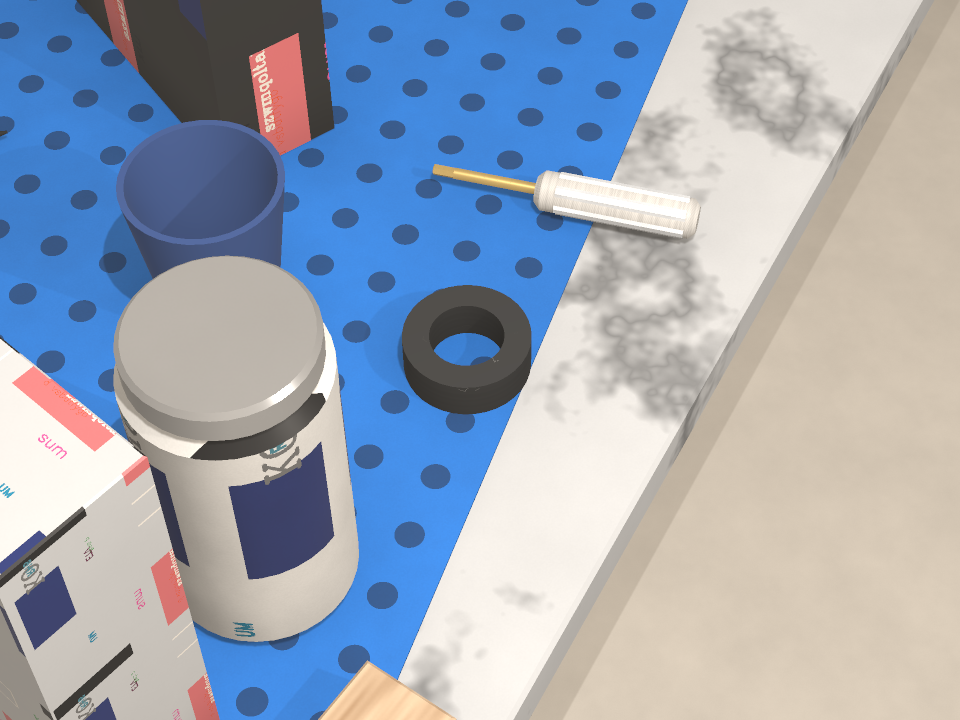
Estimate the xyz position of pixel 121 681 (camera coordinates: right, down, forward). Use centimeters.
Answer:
(-11.8, 10.6, 60.4)

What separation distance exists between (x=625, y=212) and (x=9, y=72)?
31.5cm

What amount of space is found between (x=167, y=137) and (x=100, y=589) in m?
0.262

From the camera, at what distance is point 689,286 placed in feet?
2.685

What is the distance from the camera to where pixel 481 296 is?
79.0cm

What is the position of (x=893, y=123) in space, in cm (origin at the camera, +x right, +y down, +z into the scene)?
(39.6, -22.7, 176.3)

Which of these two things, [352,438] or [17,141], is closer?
[352,438]

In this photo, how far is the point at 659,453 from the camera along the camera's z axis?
0.765 meters

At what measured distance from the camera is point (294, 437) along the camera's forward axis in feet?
2.009

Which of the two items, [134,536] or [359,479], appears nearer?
[134,536]

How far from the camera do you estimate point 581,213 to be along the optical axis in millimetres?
829

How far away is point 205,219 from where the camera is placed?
2.635 ft

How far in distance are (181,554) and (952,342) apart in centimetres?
107.5

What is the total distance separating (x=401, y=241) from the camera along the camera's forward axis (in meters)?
0.834

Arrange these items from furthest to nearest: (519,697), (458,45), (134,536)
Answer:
(458,45)
(519,697)
(134,536)

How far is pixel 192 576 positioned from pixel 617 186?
0.275 meters

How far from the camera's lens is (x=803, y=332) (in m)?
1.612
